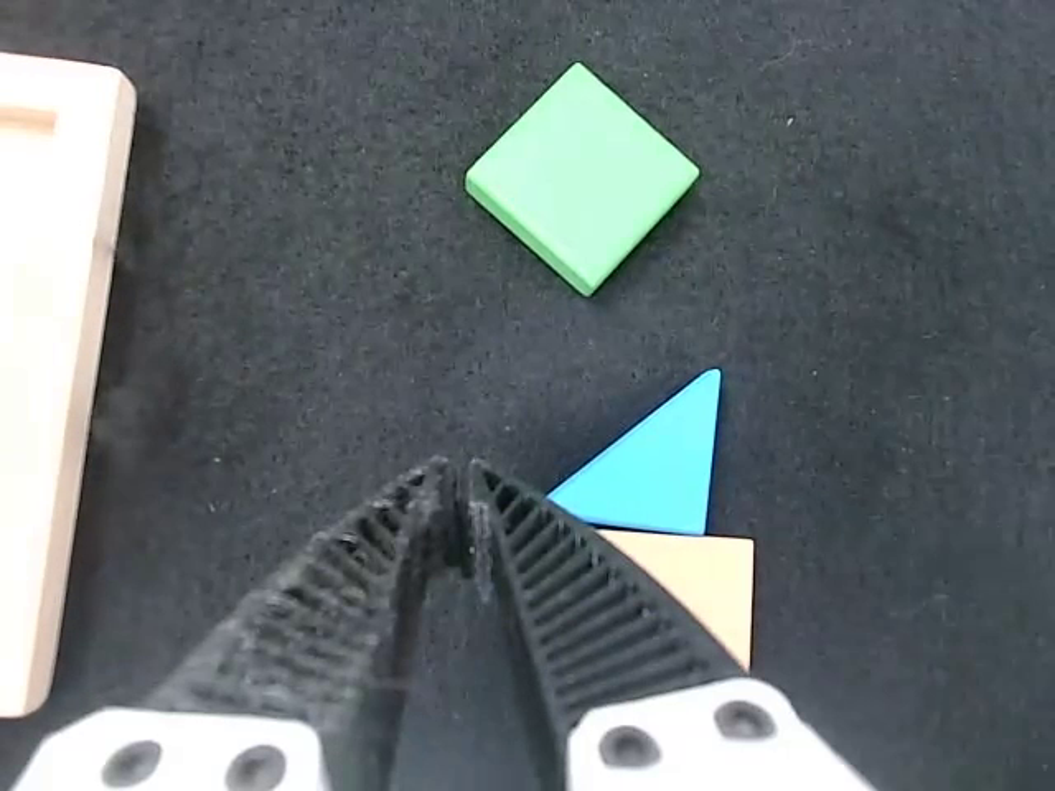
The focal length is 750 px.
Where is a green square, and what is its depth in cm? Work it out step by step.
Pixel: (581, 177)
Edges: (522, 241), (637, 114)
Apparent size = sqrt((637 - 522)**2 + (241 - 114)**2) = 171 px
Actual size ~ 3.7 cm
Depth = focal length * actual size / apparent size = 750 * 3.7 / 171 = 16.2 cm
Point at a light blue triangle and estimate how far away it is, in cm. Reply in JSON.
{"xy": [647, 482], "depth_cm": 14.9}
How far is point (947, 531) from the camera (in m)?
0.161
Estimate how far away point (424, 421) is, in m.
0.153
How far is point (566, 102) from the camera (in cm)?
15.8
